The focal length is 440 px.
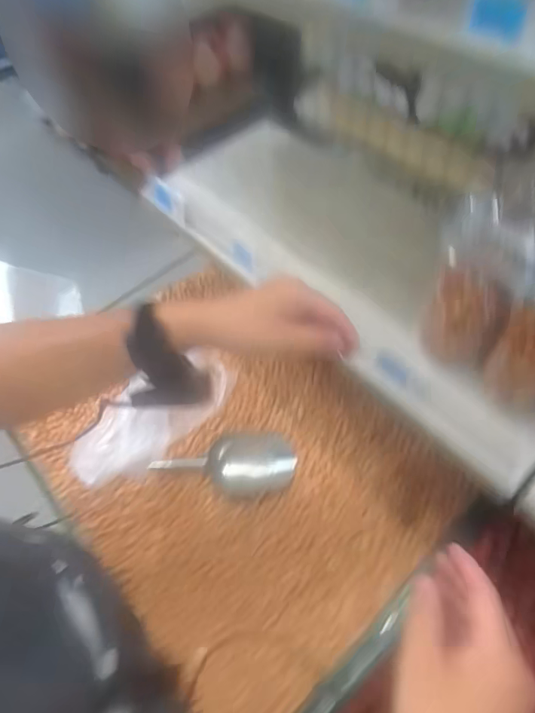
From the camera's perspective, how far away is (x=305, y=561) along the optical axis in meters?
0.633

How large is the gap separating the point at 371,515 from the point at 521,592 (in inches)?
8.40

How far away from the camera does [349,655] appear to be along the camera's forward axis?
556mm

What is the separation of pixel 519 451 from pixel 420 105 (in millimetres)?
457

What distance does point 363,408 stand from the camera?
73.5cm

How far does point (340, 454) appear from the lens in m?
0.692

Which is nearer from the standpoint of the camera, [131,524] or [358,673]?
[358,673]

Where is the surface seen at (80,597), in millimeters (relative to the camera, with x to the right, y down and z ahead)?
(-167, 215, 390)

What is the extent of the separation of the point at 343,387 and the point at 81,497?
18.07 inches

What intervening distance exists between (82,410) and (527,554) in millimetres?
719

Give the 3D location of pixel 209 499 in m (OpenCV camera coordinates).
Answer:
(-0.094, 0.229, 0.701)

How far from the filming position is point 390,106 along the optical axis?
0.623 meters

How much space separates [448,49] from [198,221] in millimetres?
426

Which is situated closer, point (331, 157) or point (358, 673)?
point (358, 673)

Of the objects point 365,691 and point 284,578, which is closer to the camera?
point 365,691

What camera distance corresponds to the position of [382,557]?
0.611 m

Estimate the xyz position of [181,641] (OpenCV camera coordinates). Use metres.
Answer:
(-0.119, 0.392, 0.604)

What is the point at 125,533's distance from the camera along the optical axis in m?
0.652

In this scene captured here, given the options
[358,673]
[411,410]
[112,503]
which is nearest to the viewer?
[411,410]

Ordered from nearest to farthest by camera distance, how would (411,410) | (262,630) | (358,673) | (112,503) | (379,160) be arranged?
(411,410) → (358,673) → (262,630) → (112,503) → (379,160)

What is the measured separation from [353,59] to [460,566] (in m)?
0.738

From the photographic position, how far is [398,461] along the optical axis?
68.9 cm

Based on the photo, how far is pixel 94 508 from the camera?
675 millimetres
